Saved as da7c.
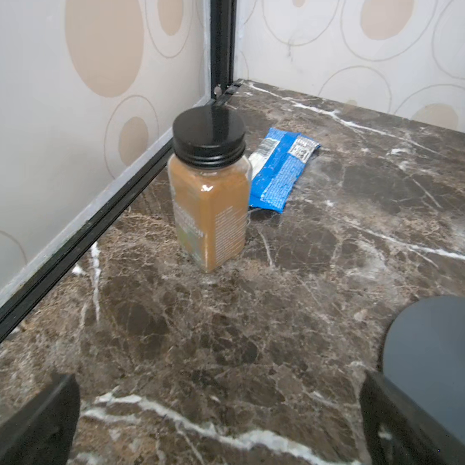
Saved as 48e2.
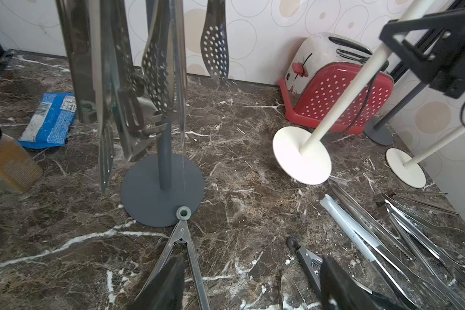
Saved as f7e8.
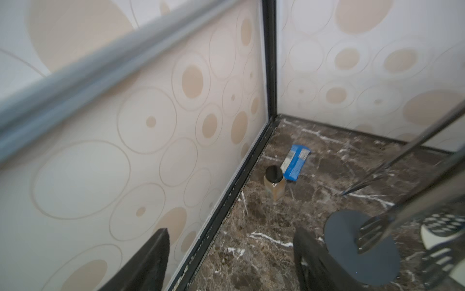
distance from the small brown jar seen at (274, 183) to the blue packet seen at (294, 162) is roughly 148mm
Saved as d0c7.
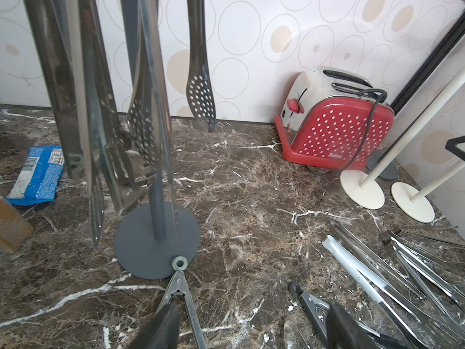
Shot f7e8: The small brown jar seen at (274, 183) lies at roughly 400mm from the camera.
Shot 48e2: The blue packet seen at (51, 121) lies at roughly 359mm from the camera.
